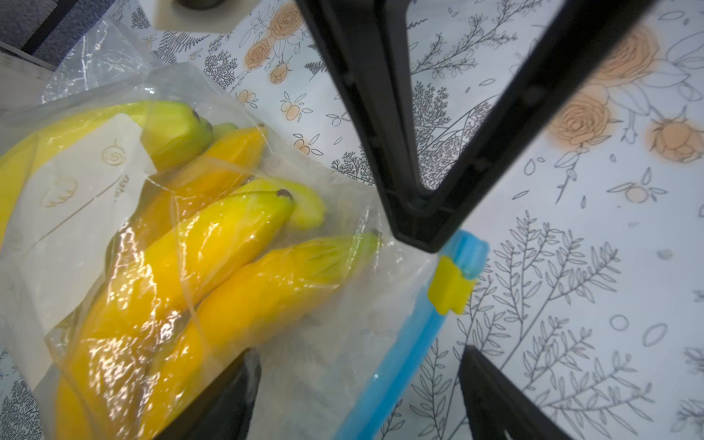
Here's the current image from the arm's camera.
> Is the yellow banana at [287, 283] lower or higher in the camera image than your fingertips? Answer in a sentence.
In the camera image, the yellow banana at [287, 283] appears higher than the fingertips.
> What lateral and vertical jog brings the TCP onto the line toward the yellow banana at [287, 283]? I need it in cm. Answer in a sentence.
Adjust 3.2 cm left and 1.0 cm up.
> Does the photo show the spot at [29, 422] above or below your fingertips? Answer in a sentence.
The spot at [29, 422] appears below the fingertips in the photo.
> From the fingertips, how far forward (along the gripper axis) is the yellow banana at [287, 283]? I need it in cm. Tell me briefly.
2.9 cm forward.
